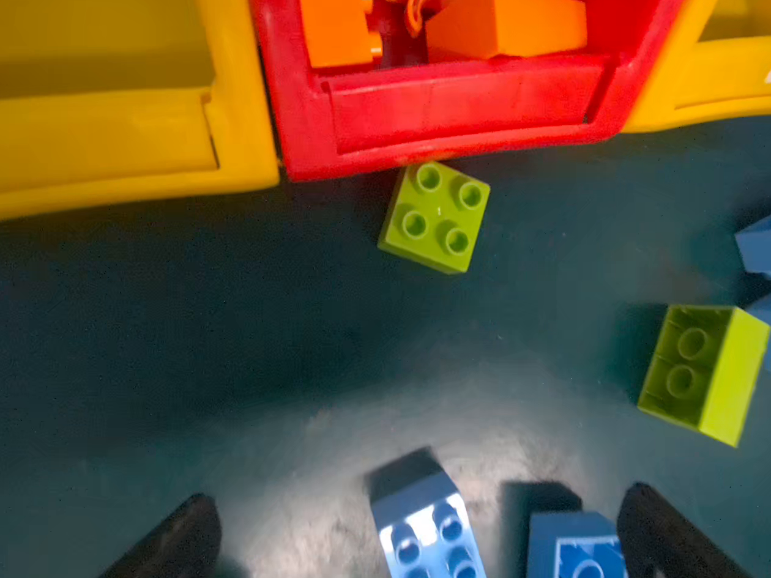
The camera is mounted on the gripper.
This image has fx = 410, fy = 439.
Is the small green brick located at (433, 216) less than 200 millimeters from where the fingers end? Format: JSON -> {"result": true}
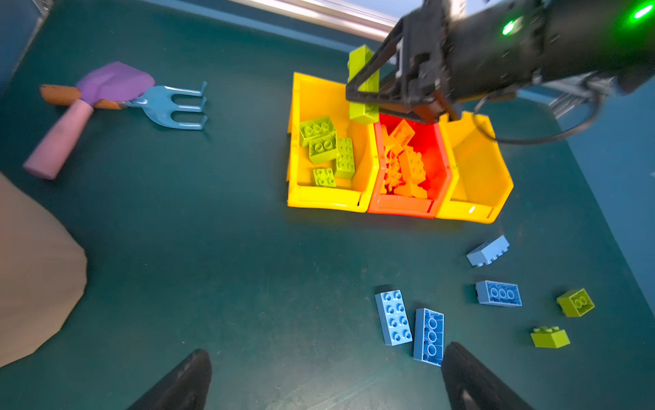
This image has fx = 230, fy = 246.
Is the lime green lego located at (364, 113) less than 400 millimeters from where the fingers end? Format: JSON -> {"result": true}
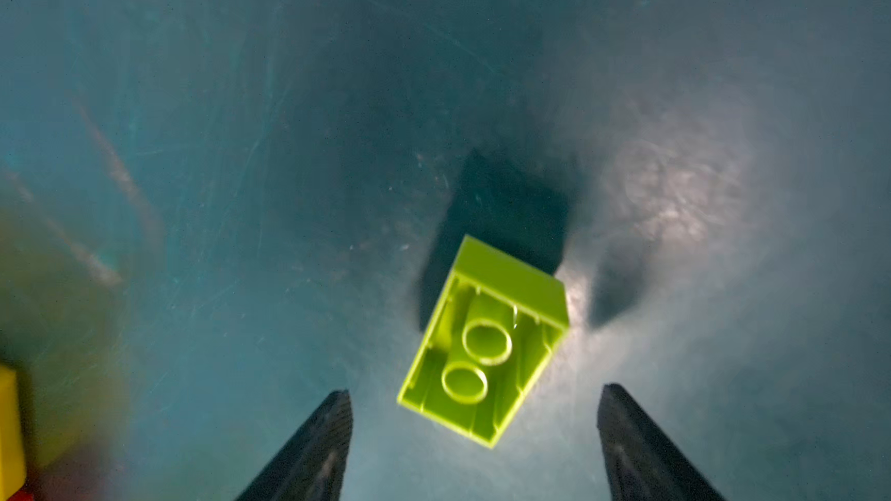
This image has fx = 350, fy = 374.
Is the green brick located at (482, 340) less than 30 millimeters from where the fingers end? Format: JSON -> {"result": true}
